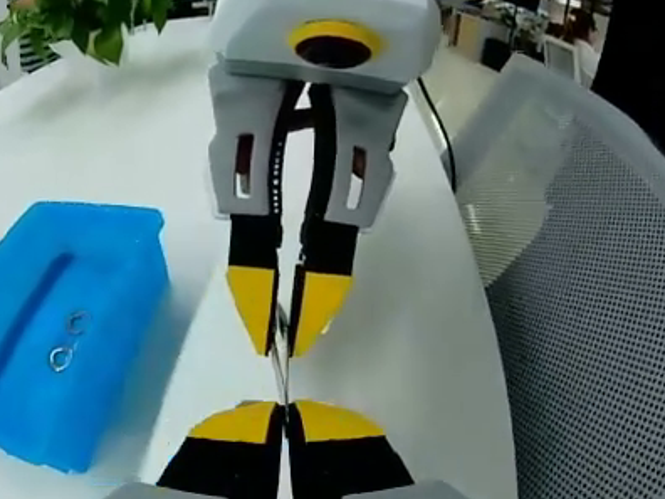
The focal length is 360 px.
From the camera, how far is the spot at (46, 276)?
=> 208mm
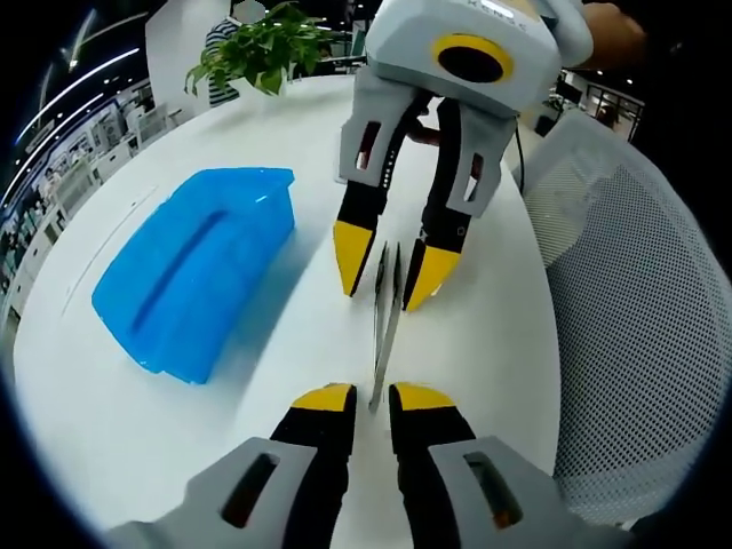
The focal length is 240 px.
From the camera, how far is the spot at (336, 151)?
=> 309mm
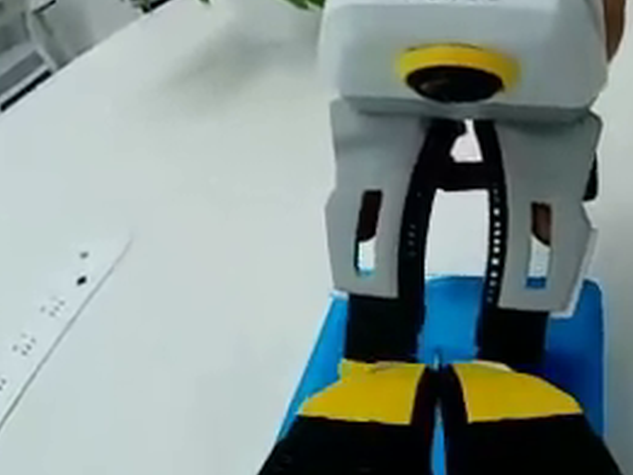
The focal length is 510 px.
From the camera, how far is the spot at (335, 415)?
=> 91mm
